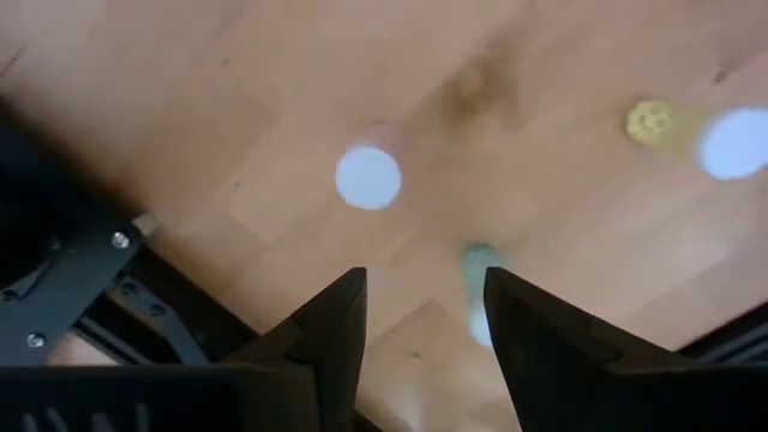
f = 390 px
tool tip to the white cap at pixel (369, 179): 6 centimeters
